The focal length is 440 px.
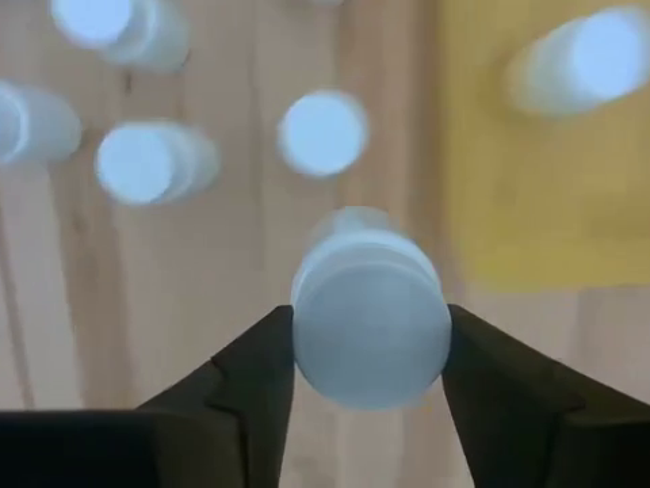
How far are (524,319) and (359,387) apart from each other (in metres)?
0.219

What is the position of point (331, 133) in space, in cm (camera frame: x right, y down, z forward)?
(0.3, -4.8, 19.2)

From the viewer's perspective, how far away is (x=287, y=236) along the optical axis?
0.274 m

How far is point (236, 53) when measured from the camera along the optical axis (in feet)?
0.830

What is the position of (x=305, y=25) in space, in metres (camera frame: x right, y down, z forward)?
(-0.011, -0.124, 0.248)

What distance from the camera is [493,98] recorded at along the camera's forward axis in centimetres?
25.2

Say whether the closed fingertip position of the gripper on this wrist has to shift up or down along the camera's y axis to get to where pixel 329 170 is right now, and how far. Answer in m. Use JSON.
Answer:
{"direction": "up", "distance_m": 0.052}

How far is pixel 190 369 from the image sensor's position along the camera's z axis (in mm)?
295

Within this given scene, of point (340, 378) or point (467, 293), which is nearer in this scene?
point (340, 378)

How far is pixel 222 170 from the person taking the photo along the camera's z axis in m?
0.267

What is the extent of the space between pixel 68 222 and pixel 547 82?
0.282 metres

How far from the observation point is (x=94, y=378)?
300mm

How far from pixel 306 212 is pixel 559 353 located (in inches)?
7.36

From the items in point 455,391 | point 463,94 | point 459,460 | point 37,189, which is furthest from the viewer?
point 459,460

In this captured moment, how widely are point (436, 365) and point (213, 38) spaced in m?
0.230

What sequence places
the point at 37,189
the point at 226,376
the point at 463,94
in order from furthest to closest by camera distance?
the point at 37,189 > the point at 463,94 > the point at 226,376

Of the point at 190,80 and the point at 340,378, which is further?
the point at 190,80

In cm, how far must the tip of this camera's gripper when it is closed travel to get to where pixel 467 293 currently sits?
18.6

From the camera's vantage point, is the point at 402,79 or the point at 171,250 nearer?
the point at 402,79

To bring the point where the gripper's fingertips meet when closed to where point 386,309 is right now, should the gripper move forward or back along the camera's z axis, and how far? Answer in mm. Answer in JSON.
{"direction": "back", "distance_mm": 17}

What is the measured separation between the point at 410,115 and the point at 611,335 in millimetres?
190

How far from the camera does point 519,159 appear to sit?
259 mm

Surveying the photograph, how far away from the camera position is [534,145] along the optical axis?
0.257 meters

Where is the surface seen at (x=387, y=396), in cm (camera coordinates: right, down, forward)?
(1.4, 3.4, 9.7)

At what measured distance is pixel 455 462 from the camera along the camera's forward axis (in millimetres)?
302

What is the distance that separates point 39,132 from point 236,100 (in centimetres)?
10.5

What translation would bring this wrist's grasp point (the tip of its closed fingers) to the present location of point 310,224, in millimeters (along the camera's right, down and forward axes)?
(-19, -31, 163)
